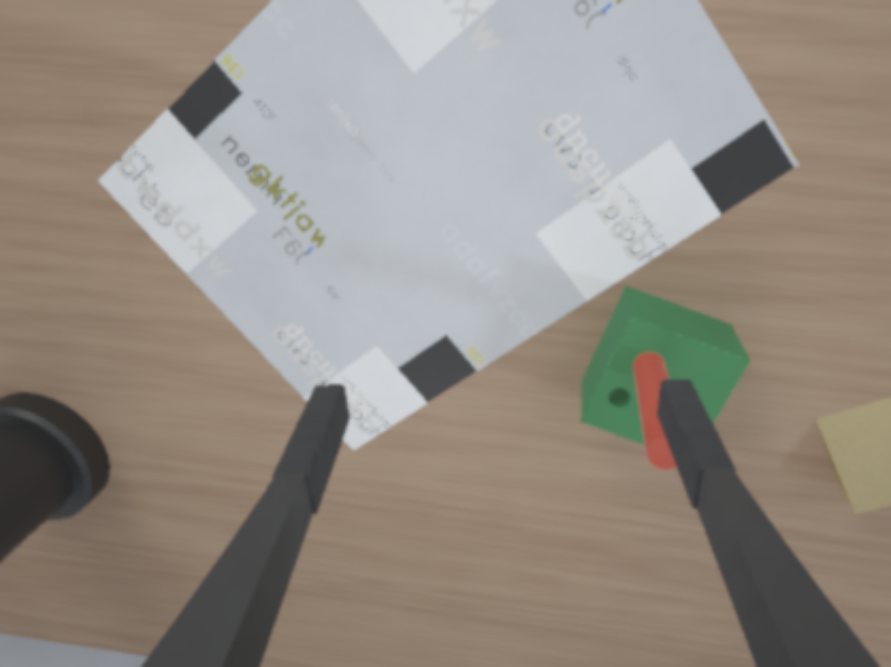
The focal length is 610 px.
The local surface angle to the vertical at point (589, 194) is 90 degrees.
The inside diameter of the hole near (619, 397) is 1.1 centimeters.
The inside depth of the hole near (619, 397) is 0.5 centimeters.
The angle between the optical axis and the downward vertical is 28 degrees.
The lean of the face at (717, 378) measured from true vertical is 90 degrees.
